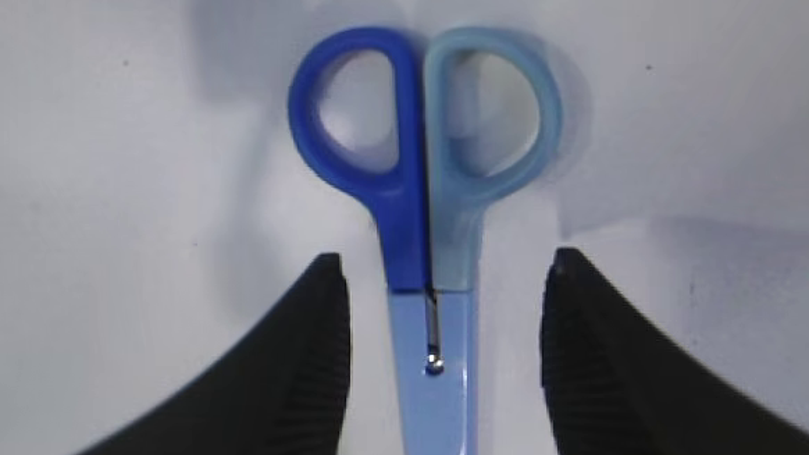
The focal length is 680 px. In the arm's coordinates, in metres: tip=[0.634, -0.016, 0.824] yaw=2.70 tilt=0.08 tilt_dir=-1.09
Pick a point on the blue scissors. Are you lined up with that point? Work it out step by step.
Blue scissors: at (424, 167)
Where the gripper would land: (445, 222)
Gap right in the picture: about -0.004 m
Gap up in the picture: about 0.010 m
Picture right, in the arm's axes = (cos(yaw), sin(yaw)) = (cos(2.70), sin(2.70)) = (-0.904, 0.427)
Picture up, in the arm's axes = (-sin(yaw), cos(yaw)) = (-0.427, -0.904)
Move = gap right * picture right + gap up * picture up = -0.004 * (-0.904, 0.427) + 0.010 * (-0.427, -0.904) = (-0.001, -0.011) m
Target = tip + move = (0.634, -0.016) + (-0.001, -0.011) = (0.633, -0.027) m
Distance to move = sqrt((-0.001)^2 + (-0.011)^2) = 0.011 m
Lined up (within 0.02 m)? 0.011 < 0.02, so yes
